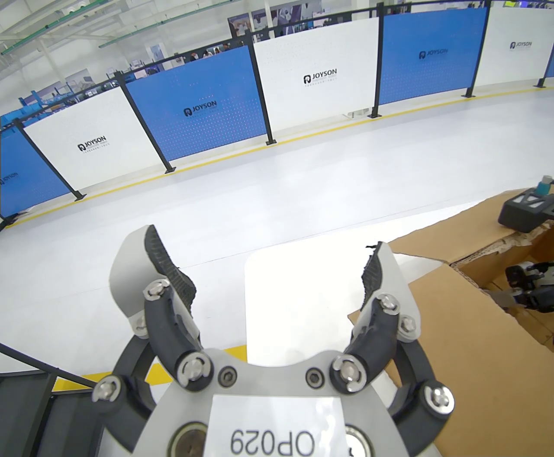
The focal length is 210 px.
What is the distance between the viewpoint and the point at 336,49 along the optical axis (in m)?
2.199

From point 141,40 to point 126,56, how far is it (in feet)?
1.875

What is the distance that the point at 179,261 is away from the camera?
1.468m

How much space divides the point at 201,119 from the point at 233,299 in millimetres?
2270

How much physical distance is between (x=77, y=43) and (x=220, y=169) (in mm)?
6346

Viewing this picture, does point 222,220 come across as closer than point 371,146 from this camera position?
Yes

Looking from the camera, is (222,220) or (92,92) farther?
(92,92)

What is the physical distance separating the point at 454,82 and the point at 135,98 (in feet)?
13.336

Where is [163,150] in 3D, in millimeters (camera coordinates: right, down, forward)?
(-1352, -1059, 2633)

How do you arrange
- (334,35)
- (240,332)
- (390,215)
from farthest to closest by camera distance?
1. (334,35)
2. (390,215)
3. (240,332)

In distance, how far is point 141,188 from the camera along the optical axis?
2543 millimetres

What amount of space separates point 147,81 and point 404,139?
284.0 centimetres

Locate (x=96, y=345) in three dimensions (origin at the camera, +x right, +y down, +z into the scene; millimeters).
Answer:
(-967, 634, 1102)

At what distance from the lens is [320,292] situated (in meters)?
0.419

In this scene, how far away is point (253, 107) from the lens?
2.469 metres

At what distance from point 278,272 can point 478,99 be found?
163.74 inches

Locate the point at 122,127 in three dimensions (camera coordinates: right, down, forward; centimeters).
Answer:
(-174.3, -125.8, 239.3)

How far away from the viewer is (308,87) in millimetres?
2405

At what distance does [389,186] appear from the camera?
5.304 ft

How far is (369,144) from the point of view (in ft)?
7.196

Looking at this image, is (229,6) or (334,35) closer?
(334,35)

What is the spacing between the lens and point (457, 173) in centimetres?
157.0

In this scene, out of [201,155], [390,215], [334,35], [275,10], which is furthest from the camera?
[275,10]
